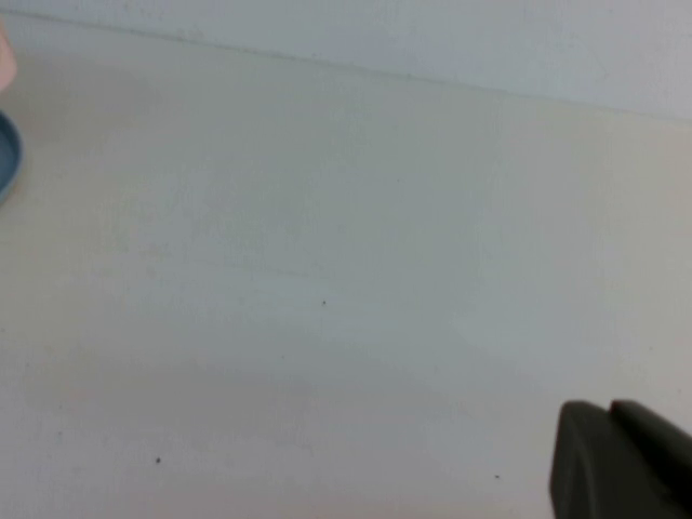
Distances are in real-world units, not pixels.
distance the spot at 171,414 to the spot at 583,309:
23.8 cm
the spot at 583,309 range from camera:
38.2 cm
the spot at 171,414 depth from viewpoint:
28.3 cm
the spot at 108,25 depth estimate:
55.6 cm
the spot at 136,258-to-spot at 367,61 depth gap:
22.5 cm
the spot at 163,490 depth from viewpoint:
25.7 cm
